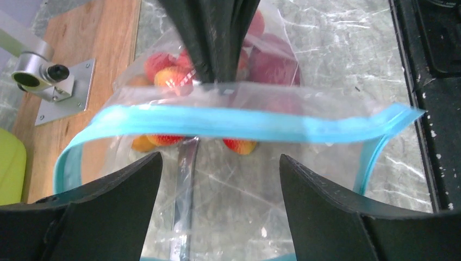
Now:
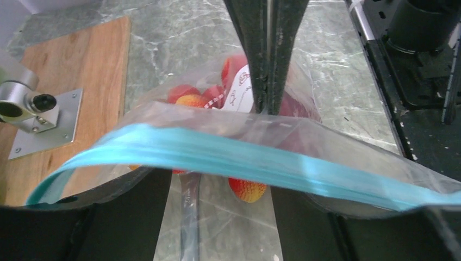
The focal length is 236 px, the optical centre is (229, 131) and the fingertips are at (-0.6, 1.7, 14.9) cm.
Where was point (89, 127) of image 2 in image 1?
[100, 96]
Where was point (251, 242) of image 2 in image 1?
[240, 214]
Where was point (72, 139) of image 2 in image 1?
[85, 108]
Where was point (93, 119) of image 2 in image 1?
[103, 88]
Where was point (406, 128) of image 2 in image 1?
[428, 100]
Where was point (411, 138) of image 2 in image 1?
[433, 112]
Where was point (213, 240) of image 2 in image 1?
[204, 207]
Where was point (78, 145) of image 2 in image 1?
[90, 113]
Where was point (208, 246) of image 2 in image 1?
[199, 212]
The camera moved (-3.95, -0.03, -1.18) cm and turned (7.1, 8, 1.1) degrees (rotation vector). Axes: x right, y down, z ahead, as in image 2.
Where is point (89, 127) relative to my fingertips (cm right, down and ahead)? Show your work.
Match in image 1: (100, 96)
Lens distortion: small
Corrected for the turn = (100, 96) rotated by (-7.1, -8, -1.1) degrees = (55, 127)
Shift in x = 55 - 89 = -34 px
Pixels from centre = 55 - 229 = -174 px
Depth = (focal length × move right - pixels from centre × move ahead) / shift = (236 × (-3.95) - (-174) × (-1.18)) / (-34) = (-932.2 - 205.32) / (-34) = -1137.52 / (-34) = 33.5 cm
Right of the camera ≈ -20.1 cm
Down from the camera ≈ -0.6 cm
Offset = (right, down, depth) - fingertips = (-20.1, -0.6, 33.5) - (-0.6, 1.7, 14.9) = (-19.5, -2.3, 18.6) cm
If I closed now, would that point be between the fingertips? no
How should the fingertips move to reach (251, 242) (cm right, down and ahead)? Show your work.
Match in image 1: (240, 214)
Lens distortion: small
Corrected for the turn = (240, 214) rotated by (-7.1, -8, -1.1) degrees = (209, 249)
Shift in x = 209 - 251 = -42 px
Pixels from centre = 209 - 229 = -20 px
Depth = (focal length × move right - pixels from centre × move ahead) / shift = (236 × (-3.95) - (-20) × (-1.18)) / (-42) = (-932.2 - 23.6) / (-42) = -955.8 / (-42) = 22.8 cm
Right of the camera = (x - centre x) × depth / focal length = (251 - 229) × 22.8 / 236 = 2.1 cm
Down from the camera = (y - centre y) × depth / focal length = (242 - 131) × 22.8 / 236 = 10.7 cm
Offset = (right, down, depth) - fingertips = (2.1, 10.7, 22.8) - (-0.6, 1.7, 14.9) = (2.7, 9.0, 7.9) cm
If I closed now, would that point be between the fingertips? no
